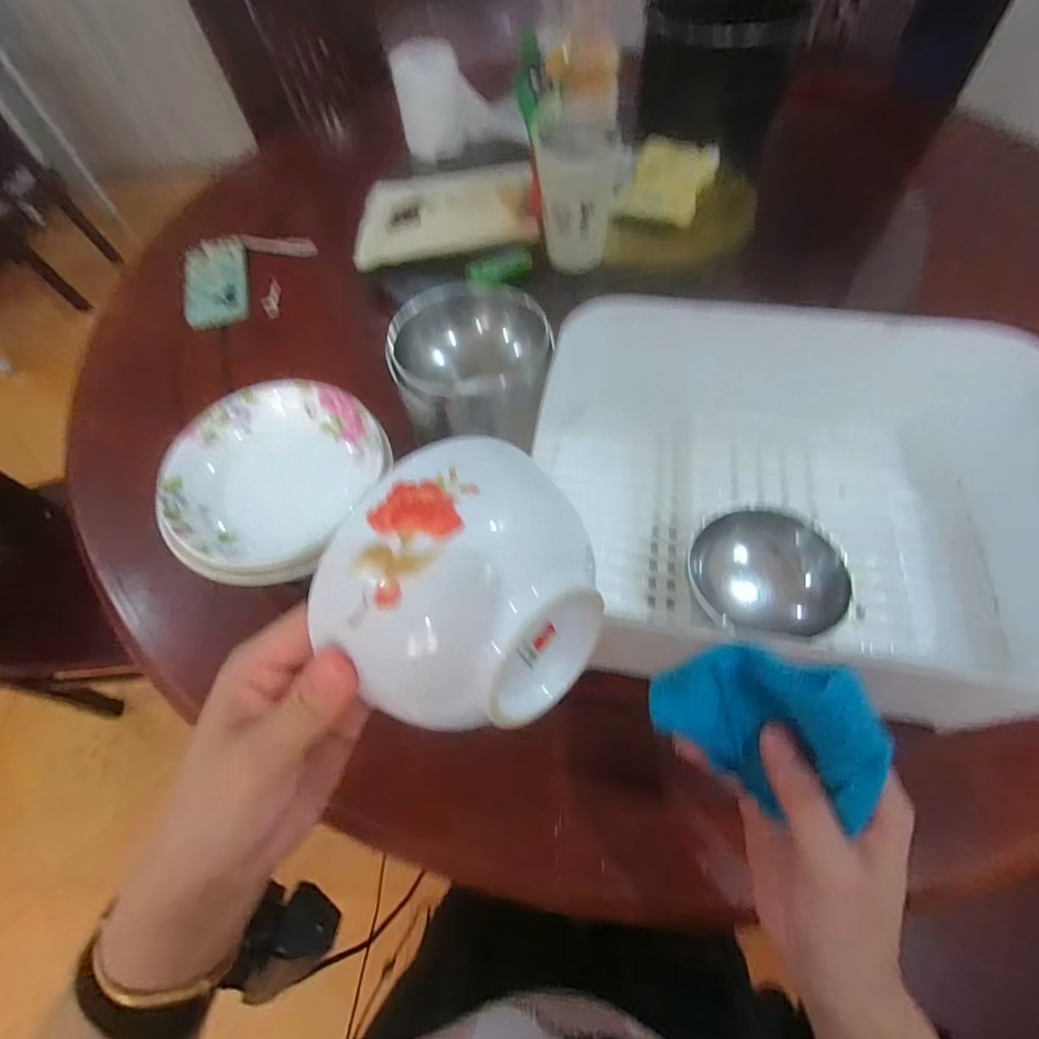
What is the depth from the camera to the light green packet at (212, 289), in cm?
71.6
